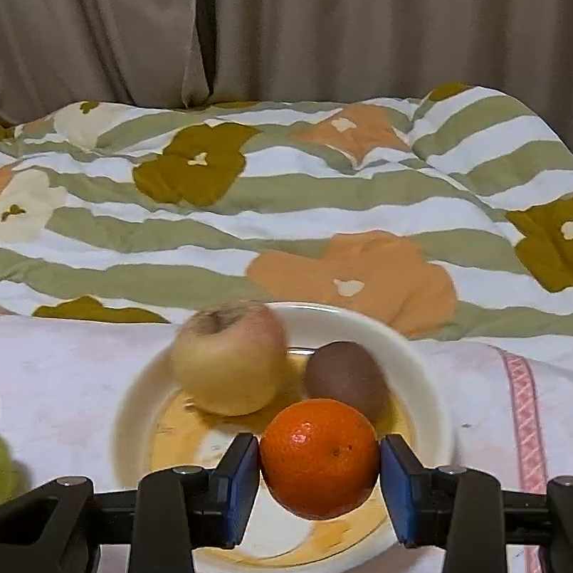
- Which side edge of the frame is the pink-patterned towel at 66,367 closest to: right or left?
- left
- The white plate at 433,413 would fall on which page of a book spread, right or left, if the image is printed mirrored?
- left
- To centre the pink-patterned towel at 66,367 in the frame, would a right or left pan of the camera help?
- left
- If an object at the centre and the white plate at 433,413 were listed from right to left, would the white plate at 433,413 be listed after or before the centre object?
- before
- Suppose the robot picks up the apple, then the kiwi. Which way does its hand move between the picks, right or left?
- right
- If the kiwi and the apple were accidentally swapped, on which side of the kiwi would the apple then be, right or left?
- right
